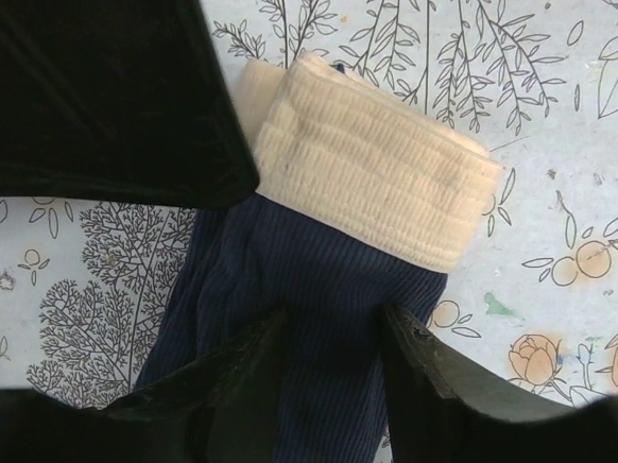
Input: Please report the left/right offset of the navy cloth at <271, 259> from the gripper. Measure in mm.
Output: left by 17
